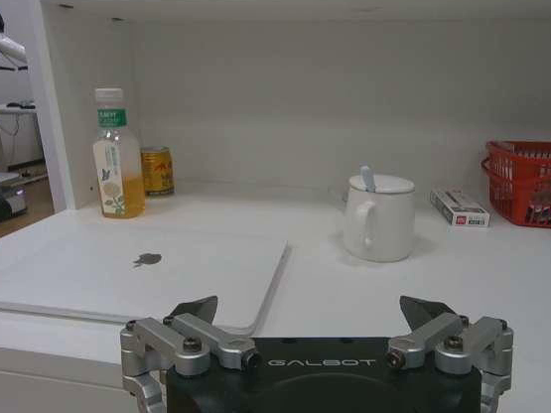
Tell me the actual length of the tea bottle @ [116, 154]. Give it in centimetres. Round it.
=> Roughly 20 cm.
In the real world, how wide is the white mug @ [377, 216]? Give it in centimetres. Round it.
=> Roughly 9 cm.
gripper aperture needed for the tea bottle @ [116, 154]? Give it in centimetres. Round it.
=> Roughly 7 cm.
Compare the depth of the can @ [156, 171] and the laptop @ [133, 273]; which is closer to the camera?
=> The laptop.
